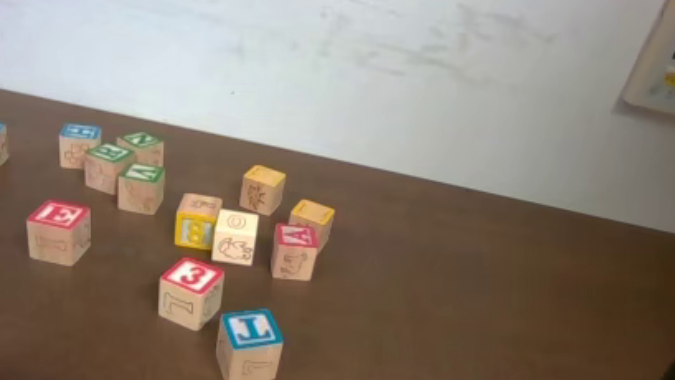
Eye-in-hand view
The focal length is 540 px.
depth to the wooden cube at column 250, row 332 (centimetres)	30.5
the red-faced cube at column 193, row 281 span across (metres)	0.039
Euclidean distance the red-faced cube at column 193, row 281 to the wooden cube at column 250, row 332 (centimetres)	5.5
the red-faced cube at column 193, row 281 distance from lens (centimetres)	33.2
